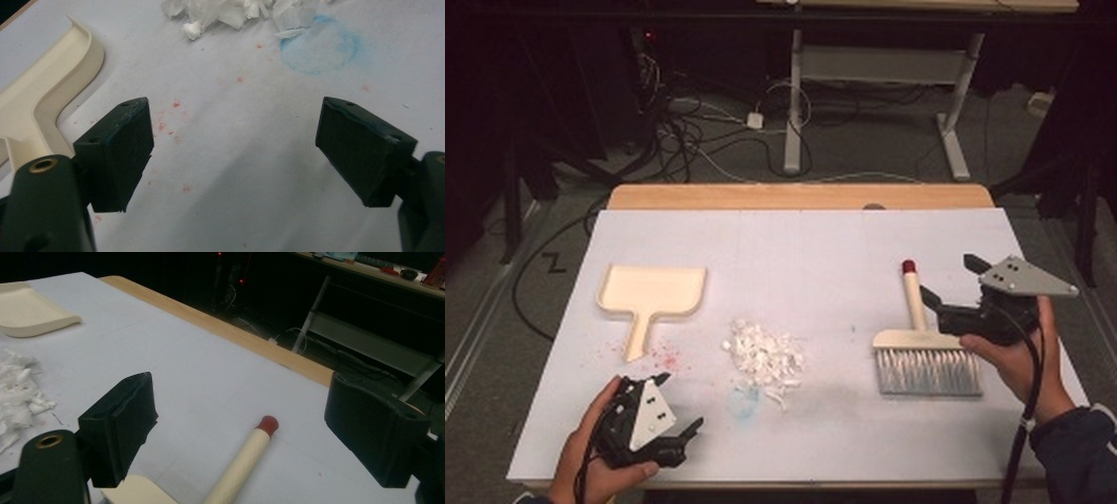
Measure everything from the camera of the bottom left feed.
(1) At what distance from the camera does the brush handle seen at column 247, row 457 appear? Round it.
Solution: It's about 23 centimeters away.
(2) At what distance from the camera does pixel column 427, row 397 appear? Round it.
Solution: It's about 156 centimeters away.
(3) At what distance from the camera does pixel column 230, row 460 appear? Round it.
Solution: It's about 24 centimeters away.
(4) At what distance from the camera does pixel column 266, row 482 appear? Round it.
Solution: It's about 23 centimeters away.
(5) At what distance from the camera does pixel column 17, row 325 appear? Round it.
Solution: It's about 35 centimeters away.
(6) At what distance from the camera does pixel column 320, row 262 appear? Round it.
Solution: It's about 96 centimeters away.
